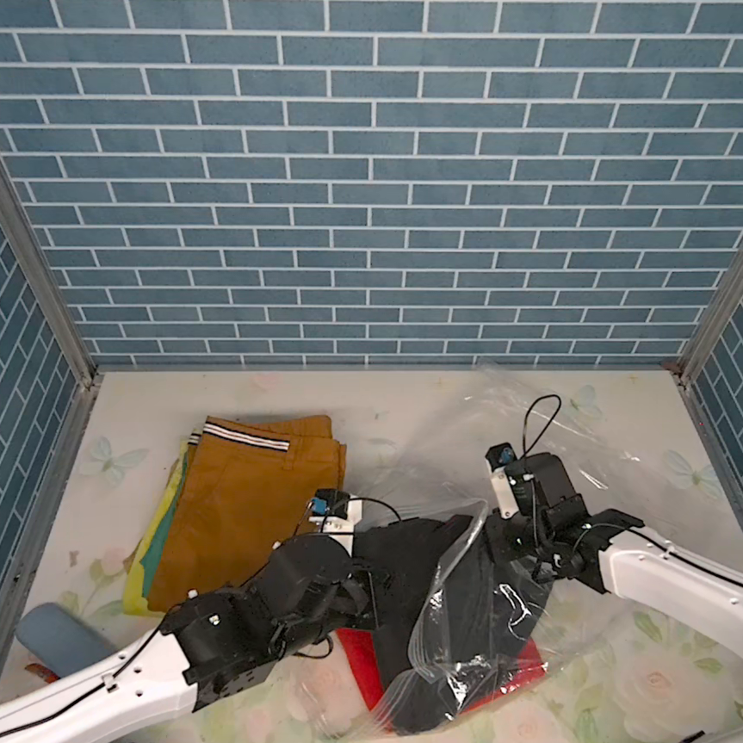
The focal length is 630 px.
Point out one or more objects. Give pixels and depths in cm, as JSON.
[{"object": "dark green garment", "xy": [150, 568], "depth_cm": 87.7}]
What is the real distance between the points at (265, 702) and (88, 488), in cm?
47.4
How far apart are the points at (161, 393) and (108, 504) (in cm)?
24.6
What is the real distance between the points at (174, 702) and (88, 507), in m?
0.618
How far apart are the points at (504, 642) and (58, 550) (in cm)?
68.4
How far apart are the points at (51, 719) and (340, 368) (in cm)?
90.0
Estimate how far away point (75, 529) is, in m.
1.005
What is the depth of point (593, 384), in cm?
122.5
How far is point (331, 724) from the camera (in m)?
0.813
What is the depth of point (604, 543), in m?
0.626
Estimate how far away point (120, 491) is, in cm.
106.0
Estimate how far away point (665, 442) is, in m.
1.122
